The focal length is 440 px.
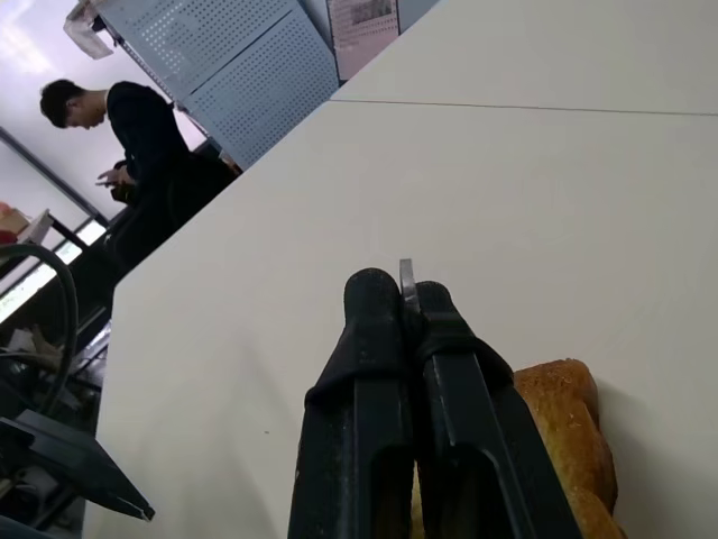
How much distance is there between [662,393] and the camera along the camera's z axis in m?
0.140

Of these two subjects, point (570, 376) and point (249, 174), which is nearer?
point (570, 376)

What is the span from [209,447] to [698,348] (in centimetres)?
23.1

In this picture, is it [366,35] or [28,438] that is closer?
[28,438]

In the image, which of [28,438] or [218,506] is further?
[218,506]

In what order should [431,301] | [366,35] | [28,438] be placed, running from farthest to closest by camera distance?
[366,35]
[28,438]
[431,301]

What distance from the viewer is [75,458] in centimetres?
15.5

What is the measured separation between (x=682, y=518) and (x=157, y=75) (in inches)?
56.06

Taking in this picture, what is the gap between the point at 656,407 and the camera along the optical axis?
0.455 ft

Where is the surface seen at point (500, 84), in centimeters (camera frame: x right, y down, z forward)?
(11.8, -14.9, 35.5)

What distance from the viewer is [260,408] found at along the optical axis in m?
0.244

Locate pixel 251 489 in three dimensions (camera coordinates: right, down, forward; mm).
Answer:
(-49, 104, 209)

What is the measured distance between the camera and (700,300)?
15.3 cm

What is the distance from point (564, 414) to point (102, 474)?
0.508ft

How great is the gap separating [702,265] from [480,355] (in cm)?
14.1

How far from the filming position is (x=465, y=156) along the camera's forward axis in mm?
307

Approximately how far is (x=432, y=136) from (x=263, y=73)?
114.2 cm

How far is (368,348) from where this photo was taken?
68mm

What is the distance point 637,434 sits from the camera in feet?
0.448

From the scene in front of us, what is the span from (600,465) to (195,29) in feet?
4.651

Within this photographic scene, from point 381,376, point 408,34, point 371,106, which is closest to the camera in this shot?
point 381,376

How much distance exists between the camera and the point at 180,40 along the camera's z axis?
122.4cm

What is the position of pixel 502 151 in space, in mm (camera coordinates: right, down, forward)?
(96, -77, 286)
